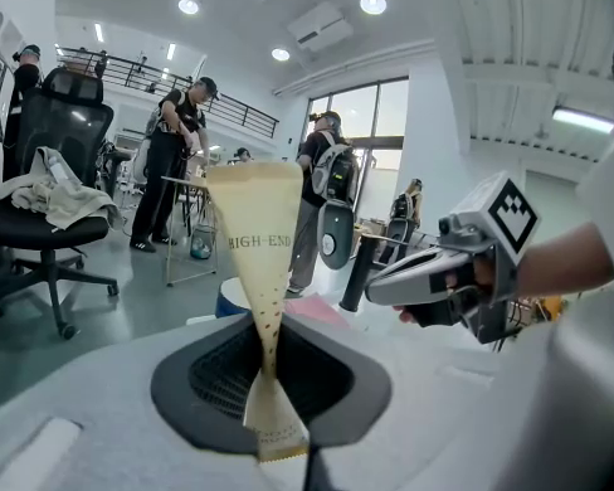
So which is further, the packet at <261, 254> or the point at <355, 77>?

The point at <355, 77>.

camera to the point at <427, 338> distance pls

0.40 m.

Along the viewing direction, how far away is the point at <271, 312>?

0.10 m.

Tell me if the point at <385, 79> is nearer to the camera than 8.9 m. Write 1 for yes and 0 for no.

1

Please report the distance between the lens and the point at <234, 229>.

0.09 m.

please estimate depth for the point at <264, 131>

5.69 m.

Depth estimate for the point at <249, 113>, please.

5.06 m.

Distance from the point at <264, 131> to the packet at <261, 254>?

6.96 m.

